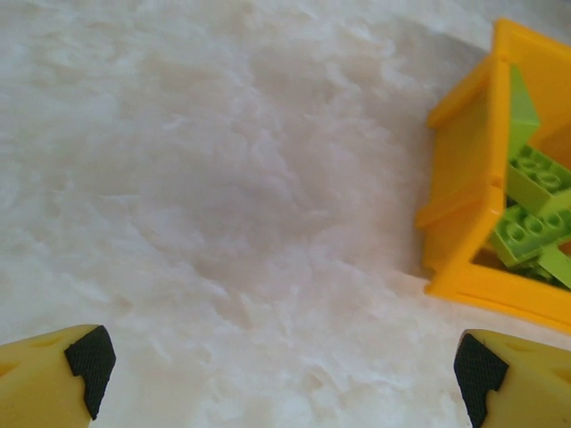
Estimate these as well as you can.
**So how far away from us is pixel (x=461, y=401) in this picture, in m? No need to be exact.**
0.22 metres.

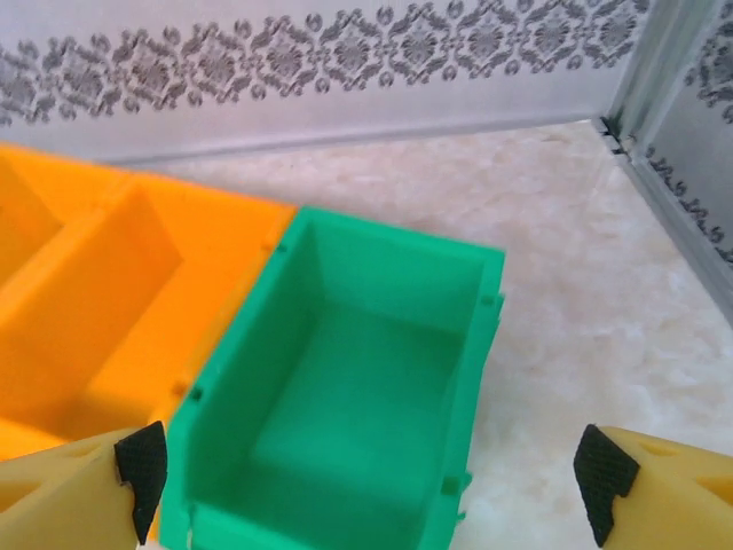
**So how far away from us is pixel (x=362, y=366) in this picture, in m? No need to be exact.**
0.29 metres.

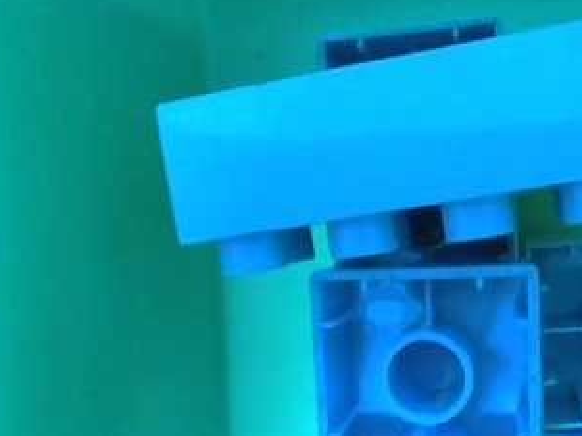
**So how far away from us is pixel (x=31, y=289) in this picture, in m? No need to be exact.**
0.11 metres.

